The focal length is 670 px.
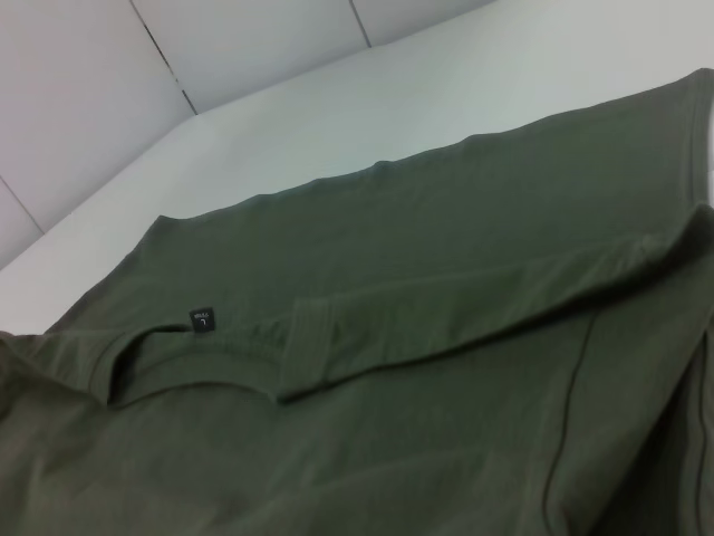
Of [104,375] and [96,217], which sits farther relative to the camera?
[96,217]

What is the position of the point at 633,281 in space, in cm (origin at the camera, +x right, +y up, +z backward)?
(12.0, -0.5, -30.4)

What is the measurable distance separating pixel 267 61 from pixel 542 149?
2.413 feet

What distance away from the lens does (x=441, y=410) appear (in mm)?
285

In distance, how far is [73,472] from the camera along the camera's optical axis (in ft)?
1.252

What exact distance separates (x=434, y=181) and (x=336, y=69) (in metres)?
0.582

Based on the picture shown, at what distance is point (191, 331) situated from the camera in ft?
1.548

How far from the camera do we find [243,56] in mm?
1115

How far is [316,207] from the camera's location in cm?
58.1

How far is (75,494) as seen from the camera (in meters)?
0.361

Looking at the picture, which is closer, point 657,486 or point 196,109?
point 657,486

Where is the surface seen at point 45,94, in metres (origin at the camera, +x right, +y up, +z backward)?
(-0.472, 0.263, -1.013)

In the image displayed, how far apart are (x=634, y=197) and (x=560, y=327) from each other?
0.118 meters

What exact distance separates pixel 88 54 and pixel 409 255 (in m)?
0.861

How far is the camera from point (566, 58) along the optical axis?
24.18 inches

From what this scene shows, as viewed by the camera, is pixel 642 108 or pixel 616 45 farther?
pixel 616 45

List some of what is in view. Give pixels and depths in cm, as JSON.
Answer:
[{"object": "shirt", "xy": [391, 334], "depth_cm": 35.2}]

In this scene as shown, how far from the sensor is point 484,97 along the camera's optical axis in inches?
24.55
